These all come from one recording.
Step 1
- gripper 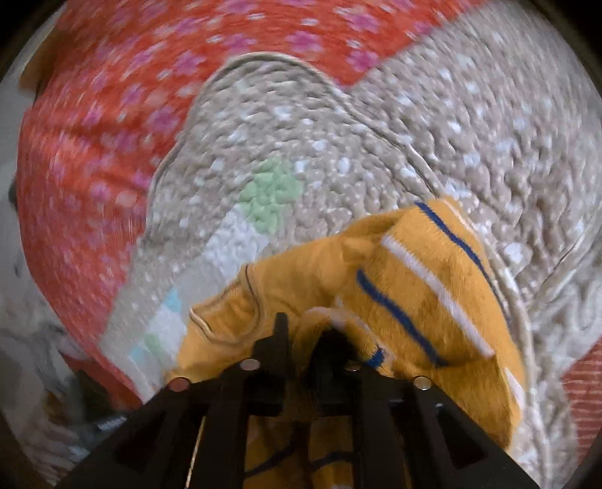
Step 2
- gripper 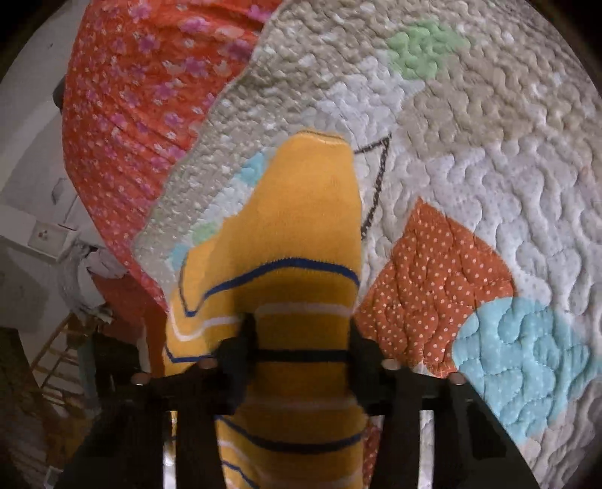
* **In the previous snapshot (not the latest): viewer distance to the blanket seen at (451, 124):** 119 millimeters
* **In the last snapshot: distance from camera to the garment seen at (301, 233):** 116 millimeters
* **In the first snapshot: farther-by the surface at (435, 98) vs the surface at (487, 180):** 26 millimeters
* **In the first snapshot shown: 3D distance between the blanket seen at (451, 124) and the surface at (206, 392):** 208 millimeters
